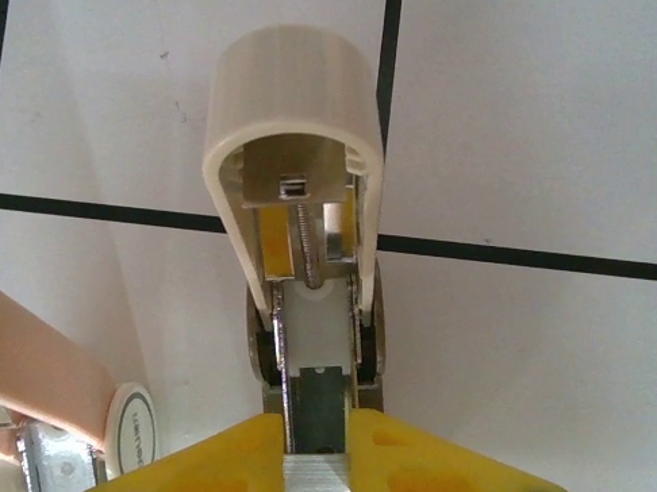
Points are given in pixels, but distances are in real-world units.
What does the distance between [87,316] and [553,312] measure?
0.11 metres

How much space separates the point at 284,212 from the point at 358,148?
0.02 meters

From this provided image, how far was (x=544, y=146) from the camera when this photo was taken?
0.428ft

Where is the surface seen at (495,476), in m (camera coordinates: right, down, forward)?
(0.021, 0.029, 0.068)

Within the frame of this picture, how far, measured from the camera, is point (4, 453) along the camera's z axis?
0.336 feet

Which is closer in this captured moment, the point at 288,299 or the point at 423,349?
the point at 288,299

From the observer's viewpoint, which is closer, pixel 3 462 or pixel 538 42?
pixel 3 462

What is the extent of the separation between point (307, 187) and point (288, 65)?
0.01 meters

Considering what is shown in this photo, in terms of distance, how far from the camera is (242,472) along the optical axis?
70 millimetres

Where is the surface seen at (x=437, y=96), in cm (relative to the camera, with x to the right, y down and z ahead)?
(2.6, -3.6, 13.1)

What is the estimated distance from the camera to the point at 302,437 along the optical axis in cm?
10.6

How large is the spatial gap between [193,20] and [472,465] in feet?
0.39

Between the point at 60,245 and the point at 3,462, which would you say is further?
the point at 60,245

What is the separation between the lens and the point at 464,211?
130 millimetres

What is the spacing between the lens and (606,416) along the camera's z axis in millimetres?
128

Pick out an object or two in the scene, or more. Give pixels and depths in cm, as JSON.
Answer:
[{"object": "channel", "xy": [318, 399], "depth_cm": 10.6}, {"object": "cream cover", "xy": [294, 92], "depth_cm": 5.8}, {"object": "stapler", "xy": [302, 322], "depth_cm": 10.2}, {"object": "spring rod", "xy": [307, 248], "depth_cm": 8.7}]

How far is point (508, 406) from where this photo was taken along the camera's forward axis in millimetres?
129

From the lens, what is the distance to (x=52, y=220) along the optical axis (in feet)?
0.43
